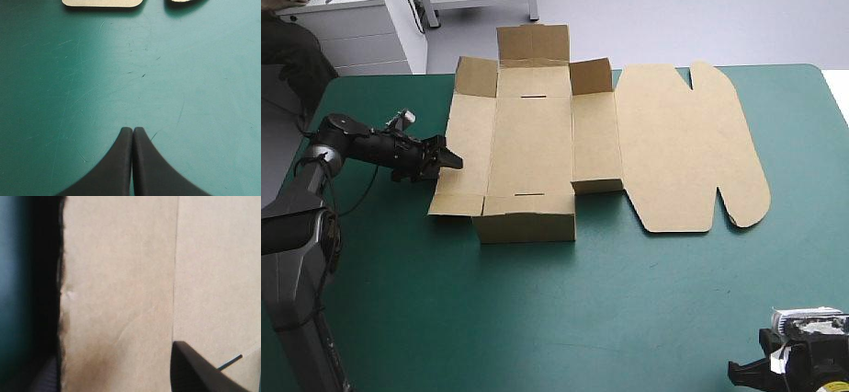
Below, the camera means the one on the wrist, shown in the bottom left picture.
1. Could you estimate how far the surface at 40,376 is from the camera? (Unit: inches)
Around 3.4 in
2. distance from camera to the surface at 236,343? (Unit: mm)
Around 251 mm
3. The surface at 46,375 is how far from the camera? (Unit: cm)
Around 9.1 cm
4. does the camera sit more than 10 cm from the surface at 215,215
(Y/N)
Y
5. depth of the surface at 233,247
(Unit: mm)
Around 218 mm
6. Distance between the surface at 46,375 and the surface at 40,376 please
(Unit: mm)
Around 4 mm
